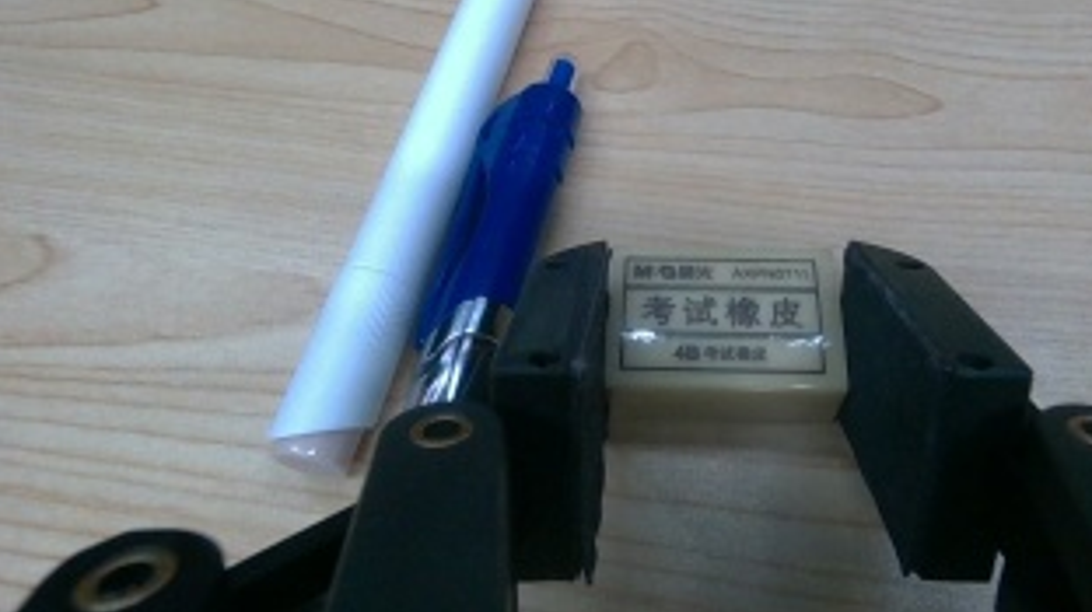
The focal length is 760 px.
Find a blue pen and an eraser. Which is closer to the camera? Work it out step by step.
Blue pen: at (523, 145), depth ≈ 12.5 cm
Eraser: at (726, 358), depth ≈ 8.9 cm
Depths: 8.9 < 12.5
Answer: eraser
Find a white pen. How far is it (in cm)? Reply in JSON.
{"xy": [365, 323], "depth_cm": 10.8}
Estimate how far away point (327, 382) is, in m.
0.103
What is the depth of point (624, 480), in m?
0.103
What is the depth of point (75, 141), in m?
0.143
